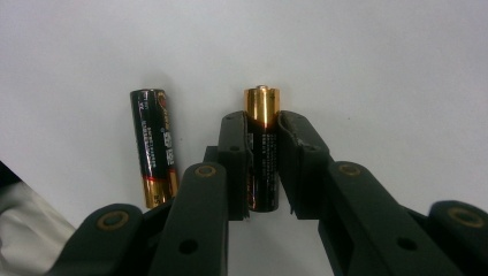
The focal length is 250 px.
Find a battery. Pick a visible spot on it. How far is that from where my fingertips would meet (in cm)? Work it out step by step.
Where the fingertips would meet: at (263, 152), depth ≈ 11.2 cm
Battery: at (147, 99), depth ≈ 10.1 cm
Forward = object depth - fingertip depth = 10.1 - 11.2 = -1.1 cm
Right of the fingertips ≈ -4.8 cm
Down from the fingertips ≈ -2.2 cm
Straight-line distance = √(forward² + right² + down²) = √((-1.1)² + (-4.8)² + (-2.2)²) = 5.4 cm
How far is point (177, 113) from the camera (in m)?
0.114
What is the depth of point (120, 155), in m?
0.119
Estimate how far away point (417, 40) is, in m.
0.103
